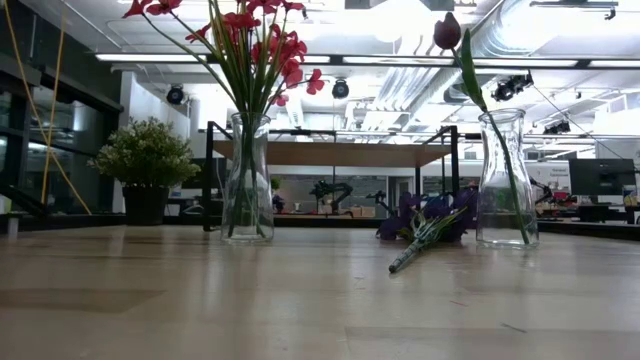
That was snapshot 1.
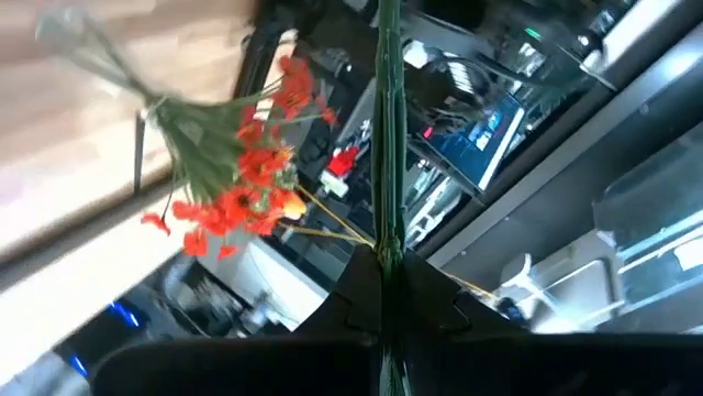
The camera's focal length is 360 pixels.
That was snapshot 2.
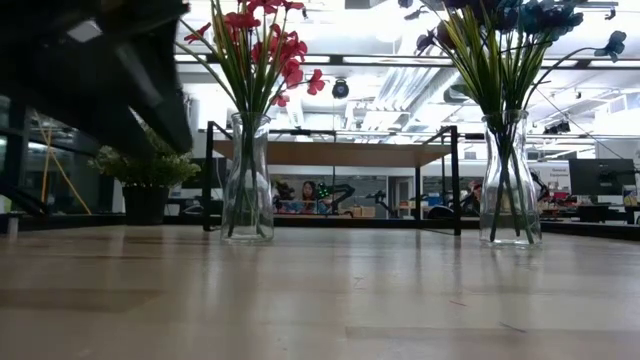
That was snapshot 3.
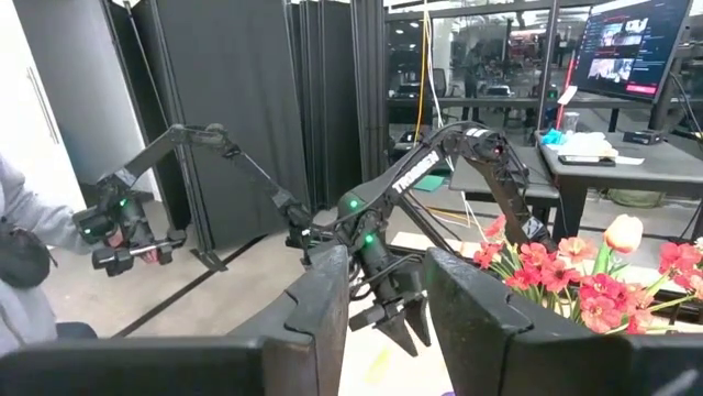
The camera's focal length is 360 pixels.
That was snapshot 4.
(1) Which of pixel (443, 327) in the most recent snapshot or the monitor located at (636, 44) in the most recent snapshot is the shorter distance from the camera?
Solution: pixel (443, 327) in the most recent snapshot
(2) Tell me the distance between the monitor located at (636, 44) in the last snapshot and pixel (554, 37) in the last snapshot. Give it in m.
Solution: 2.36 m
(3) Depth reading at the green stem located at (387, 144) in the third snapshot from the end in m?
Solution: 0.10 m
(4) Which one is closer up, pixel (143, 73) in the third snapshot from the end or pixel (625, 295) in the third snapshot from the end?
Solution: pixel (143, 73) in the third snapshot from the end
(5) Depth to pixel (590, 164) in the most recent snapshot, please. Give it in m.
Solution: 1.14 m
